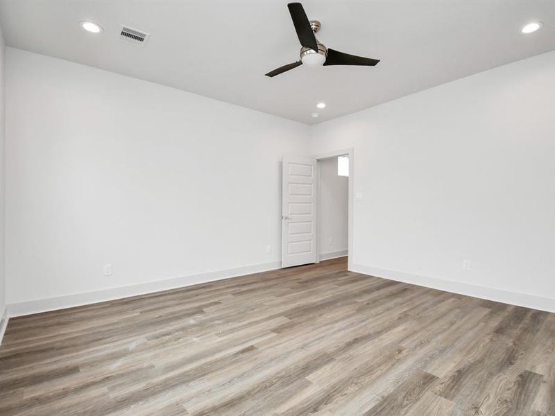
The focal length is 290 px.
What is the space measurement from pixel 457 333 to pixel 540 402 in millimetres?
935

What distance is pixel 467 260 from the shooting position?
3706 mm

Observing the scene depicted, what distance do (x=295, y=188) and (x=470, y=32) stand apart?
3.48 meters

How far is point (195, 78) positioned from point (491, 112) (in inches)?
153

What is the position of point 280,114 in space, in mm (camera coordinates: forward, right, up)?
(5390, 70, 1750)

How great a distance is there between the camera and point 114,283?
3790mm

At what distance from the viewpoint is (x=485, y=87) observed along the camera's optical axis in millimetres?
3547

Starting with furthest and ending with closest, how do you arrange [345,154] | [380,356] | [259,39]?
[345,154], [259,39], [380,356]

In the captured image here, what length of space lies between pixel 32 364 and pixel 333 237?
523 cm

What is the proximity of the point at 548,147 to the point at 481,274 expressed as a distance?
1.66 m

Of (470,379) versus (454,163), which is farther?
(454,163)

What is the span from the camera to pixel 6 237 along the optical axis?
320 cm

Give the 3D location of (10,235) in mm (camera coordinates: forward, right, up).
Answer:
(3216, -2851, -293)

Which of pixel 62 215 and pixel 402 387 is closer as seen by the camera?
pixel 402 387

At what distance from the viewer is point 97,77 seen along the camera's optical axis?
12.1 feet

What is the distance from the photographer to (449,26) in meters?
2.64

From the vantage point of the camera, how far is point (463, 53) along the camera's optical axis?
10.2 feet

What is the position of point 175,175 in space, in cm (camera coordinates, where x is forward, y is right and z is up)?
(427, -148, 48)

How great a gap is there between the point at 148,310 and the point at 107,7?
301 cm

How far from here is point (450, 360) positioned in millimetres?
2144

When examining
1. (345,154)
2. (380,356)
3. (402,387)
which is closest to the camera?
(402,387)

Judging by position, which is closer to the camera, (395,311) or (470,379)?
(470,379)

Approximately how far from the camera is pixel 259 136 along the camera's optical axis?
5248 millimetres
